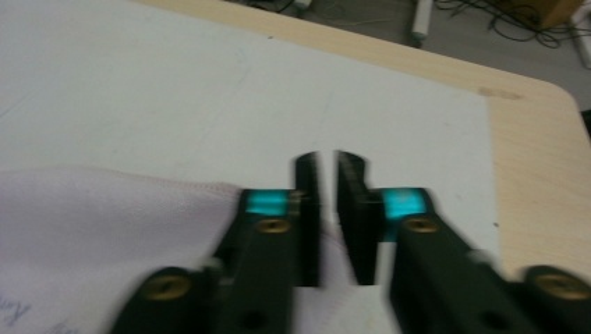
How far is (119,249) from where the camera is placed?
0.13 meters

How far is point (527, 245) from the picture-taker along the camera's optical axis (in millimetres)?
203

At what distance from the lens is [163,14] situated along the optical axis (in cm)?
28.4

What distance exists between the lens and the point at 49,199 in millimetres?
141

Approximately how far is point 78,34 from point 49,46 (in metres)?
0.03

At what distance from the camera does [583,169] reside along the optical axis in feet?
0.81

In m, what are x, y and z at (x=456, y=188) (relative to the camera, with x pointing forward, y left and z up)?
(0.200, -0.107, -0.015)

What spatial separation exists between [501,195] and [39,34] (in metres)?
0.39

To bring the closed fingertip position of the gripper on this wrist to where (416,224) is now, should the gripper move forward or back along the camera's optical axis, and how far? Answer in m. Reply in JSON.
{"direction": "back", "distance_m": 0.045}

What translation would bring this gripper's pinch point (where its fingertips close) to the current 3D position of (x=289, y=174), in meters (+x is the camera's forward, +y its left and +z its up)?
(0.082, 0.013, 0.001)

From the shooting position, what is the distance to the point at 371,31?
4.834ft

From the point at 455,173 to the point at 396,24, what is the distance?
1.57 meters

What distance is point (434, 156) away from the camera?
0.21 m

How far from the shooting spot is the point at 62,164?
184 millimetres

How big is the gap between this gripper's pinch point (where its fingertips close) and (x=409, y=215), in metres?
0.04

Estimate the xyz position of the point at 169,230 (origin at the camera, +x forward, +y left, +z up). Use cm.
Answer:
(13.8, 5.7, -2.9)

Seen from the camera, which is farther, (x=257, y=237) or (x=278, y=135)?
(x=278, y=135)

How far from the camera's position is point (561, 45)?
1533 mm

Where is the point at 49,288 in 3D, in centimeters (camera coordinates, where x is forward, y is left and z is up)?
(14.4, 11.8, -5.9)

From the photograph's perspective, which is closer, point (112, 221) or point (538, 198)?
point (112, 221)

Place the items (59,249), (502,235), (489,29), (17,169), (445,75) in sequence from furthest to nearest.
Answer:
(489,29), (445,75), (502,235), (17,169), (59,249)

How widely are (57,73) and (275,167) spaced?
0.609ft

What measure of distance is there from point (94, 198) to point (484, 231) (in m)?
0.21

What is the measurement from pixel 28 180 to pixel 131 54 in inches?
5.49

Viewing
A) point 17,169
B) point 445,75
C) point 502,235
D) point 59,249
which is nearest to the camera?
point 59,249

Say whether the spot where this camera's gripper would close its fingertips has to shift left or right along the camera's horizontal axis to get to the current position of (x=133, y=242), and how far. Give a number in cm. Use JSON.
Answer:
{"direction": "left", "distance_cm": 8.0}

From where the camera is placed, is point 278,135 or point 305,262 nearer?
point 305,262
